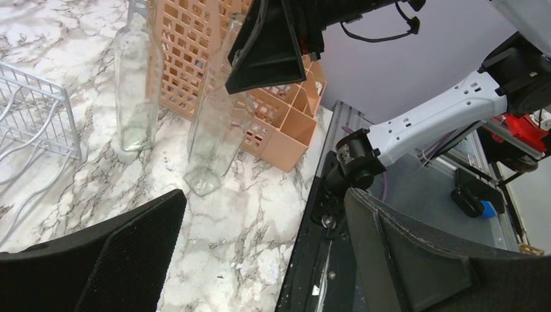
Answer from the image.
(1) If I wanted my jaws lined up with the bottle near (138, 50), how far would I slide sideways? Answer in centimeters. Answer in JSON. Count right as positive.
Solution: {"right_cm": -15.7}
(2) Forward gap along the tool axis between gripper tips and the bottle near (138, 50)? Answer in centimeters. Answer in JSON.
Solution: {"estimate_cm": 23.3}
